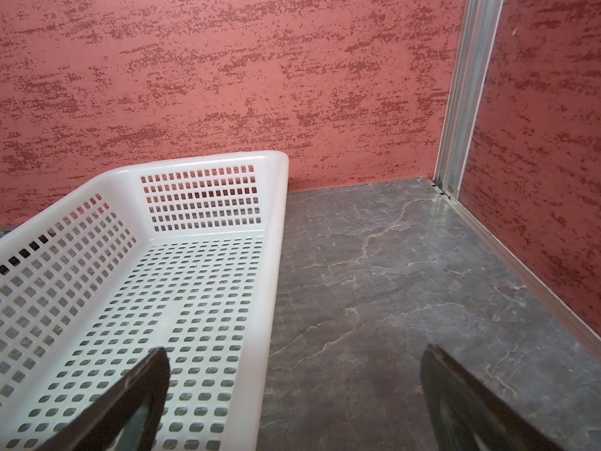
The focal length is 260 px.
Quick one: lateral offset from the jaws to the white perforated basket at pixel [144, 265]?

About 199 mm to the left.

find the forward offset of the white perforated basket from the fingertips along the gripper's pointing direction

It's 229 mm.

